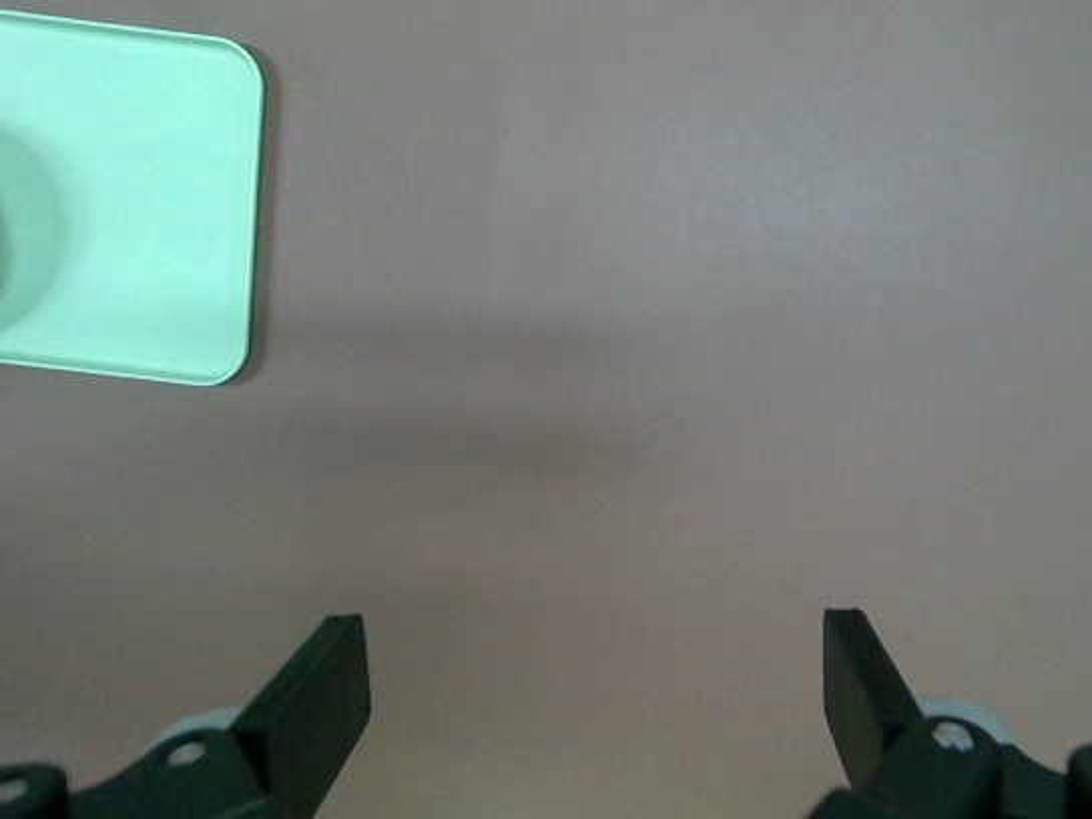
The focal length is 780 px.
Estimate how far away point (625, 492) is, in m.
0.628
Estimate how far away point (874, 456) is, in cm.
62.2
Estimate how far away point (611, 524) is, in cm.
63.2
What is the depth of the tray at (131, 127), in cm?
60.6
